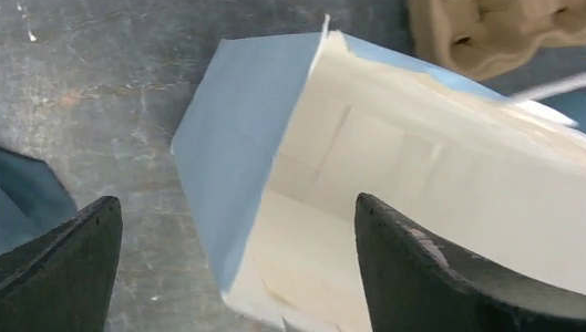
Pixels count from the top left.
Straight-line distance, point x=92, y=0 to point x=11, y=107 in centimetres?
11.1
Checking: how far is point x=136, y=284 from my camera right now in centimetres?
43.9
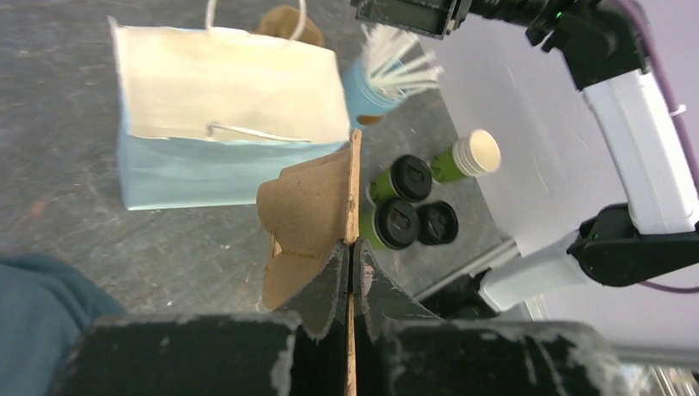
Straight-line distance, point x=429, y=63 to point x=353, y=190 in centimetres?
92.3
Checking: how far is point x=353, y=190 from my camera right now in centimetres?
14.4
